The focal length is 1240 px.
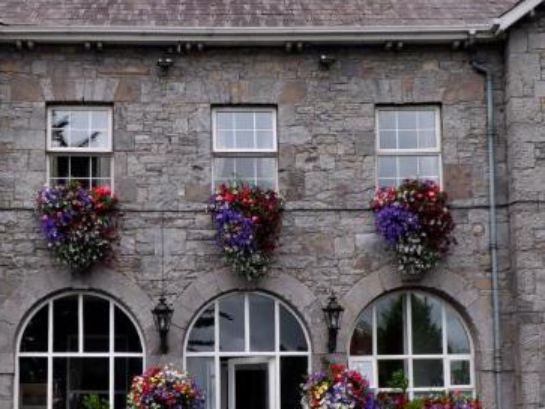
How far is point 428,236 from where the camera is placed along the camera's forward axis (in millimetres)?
17877

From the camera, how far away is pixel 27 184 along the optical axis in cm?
1804

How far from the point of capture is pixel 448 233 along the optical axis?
18068 millimetres

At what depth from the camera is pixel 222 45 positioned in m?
18.6

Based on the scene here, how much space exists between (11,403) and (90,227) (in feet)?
8.92

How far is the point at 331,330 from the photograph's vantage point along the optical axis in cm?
1806

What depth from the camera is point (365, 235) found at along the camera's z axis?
18305 mm

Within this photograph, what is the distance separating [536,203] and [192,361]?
5.49m

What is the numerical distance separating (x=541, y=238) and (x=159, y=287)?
5.56 meters

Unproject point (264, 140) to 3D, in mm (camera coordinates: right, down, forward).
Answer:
(-114, -958, 18615)

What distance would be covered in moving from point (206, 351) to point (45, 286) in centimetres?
251

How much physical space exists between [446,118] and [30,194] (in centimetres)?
625

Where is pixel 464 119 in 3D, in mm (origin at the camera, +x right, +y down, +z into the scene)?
(2874, -1270, 18599)

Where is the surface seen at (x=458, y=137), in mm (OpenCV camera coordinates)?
(2777, -998, 18554)

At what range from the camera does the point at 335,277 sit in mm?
18244

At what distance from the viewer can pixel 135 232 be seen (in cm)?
1814

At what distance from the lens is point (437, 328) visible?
60.2ft

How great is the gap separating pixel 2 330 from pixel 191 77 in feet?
15.1
